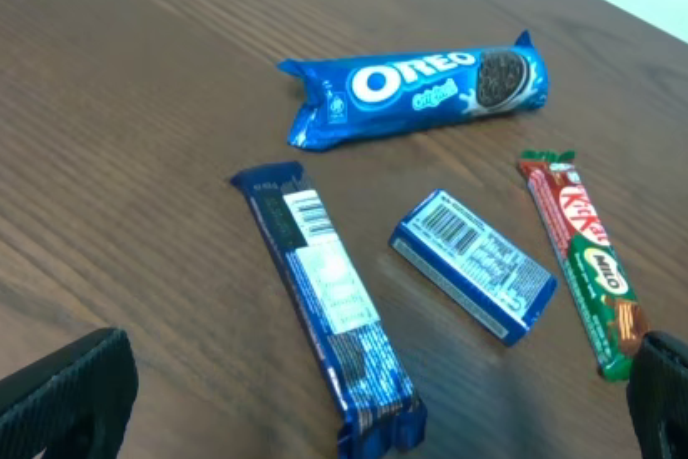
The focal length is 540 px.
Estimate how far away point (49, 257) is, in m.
0.222
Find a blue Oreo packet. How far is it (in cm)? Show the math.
Position in the image: (391, 94)
Edge pixels: (411, 54), (420, 128)
Span in the image = √((420 − 411)² + (128 − 54)²) = 75 px
Real span ≈ 4.4 cm
Distance from the camera = focal length × real span / span in the image = 540 × 4.4 / 75 = 31.7 cm
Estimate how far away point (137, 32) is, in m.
0.325
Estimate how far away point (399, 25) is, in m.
0.414
